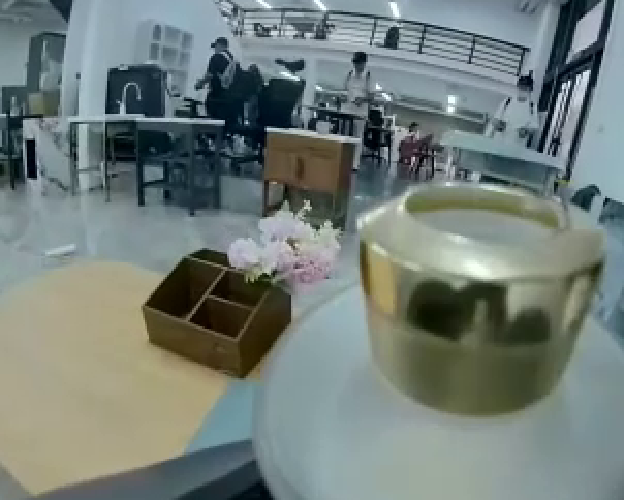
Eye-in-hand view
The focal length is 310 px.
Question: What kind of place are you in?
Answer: You are in a large, bright indoor workspace with tables, chairs and an upper level with a railing.

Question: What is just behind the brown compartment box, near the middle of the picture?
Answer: pink and white flowers

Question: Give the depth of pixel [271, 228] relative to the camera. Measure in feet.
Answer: Looks like 1.6 ft.

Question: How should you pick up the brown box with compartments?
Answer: Grip it gently and keep it level

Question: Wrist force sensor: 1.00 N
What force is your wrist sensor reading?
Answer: My wrist force sensor is reading 1.00 N.

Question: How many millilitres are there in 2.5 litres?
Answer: 2,500 millilitres

